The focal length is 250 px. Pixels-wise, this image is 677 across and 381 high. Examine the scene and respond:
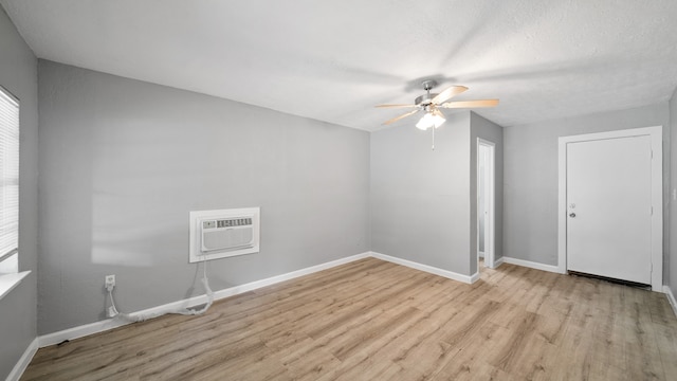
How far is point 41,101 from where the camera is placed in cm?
202

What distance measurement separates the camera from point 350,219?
4.36m

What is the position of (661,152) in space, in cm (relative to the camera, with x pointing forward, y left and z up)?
(304, -391, 45)

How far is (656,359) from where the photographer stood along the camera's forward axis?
73.3 inches

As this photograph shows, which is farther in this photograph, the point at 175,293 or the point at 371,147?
the point at 371,147

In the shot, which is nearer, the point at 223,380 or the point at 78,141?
the point at 223,380

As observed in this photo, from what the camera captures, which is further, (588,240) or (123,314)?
(588,240)

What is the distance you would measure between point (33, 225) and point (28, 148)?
58 cm

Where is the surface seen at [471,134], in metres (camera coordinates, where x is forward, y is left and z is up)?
(3.35, -1.77, 0.74)

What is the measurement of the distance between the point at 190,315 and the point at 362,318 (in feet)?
5.62

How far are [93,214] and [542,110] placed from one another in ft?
16.8

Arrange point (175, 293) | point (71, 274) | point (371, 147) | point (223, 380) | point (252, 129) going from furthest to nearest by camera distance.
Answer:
point (371, 147) → point (252, 129) → point (175, 293) → point (71, 274) → point (223, 380)

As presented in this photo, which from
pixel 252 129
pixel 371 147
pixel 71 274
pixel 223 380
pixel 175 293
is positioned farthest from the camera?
pixel 371 147

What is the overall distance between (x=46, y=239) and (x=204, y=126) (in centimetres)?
160

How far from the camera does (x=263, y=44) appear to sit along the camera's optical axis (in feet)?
6.05

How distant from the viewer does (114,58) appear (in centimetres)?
203

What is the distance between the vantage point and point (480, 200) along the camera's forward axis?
4406mm

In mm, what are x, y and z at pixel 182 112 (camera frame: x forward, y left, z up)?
(2654, 1646, 820)

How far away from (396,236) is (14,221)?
13.5 ft

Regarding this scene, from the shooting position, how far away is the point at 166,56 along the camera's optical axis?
201 cm

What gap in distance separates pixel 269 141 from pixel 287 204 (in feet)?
2.91

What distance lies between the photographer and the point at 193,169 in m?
2.71

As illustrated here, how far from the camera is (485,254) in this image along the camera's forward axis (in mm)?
4090
